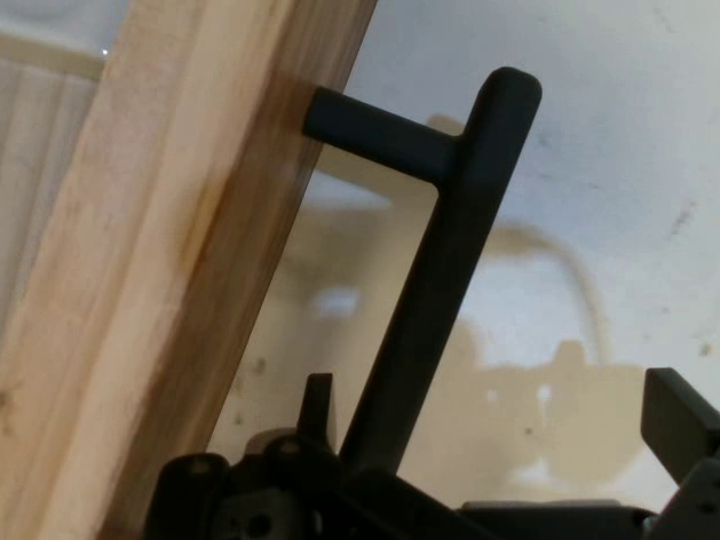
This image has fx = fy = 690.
Q1. Does pixel [103, 482] or pixel [698, 82] sit farther from the camera?
A1. Pixel [698, 82]

